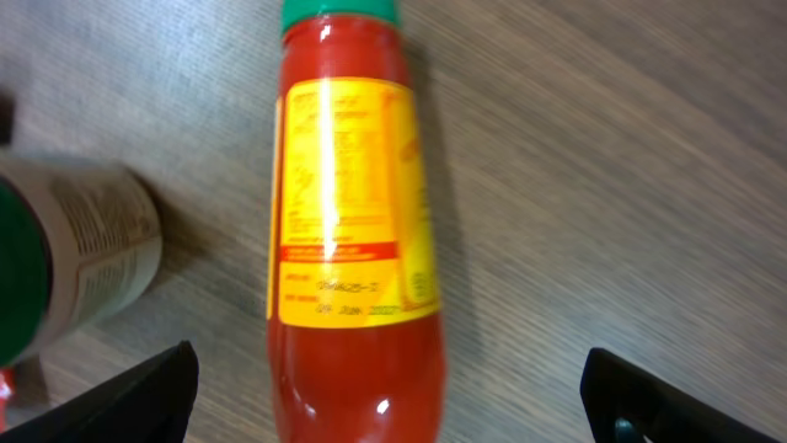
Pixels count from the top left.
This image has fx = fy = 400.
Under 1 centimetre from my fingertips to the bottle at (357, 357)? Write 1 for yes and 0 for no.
0
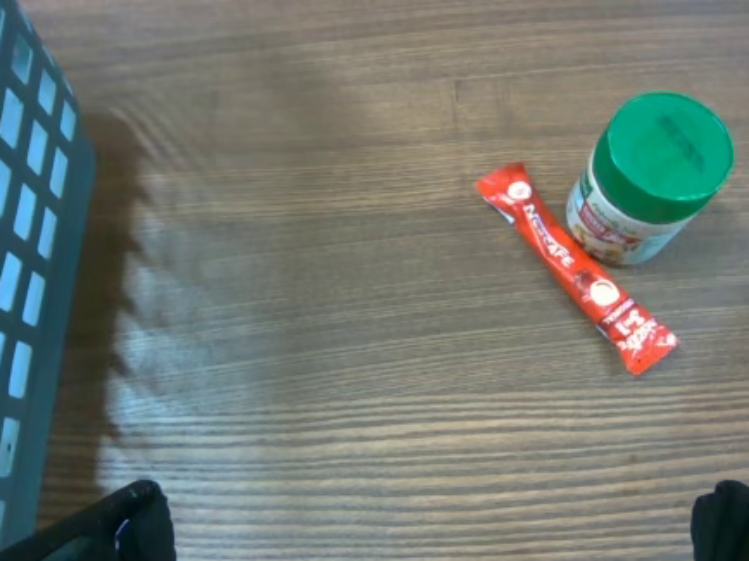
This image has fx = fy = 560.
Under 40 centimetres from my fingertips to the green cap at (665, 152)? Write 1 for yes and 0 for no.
1
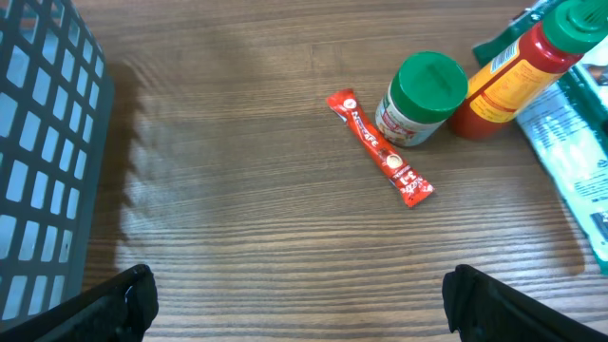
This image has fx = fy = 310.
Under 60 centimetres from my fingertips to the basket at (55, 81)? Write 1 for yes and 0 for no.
1
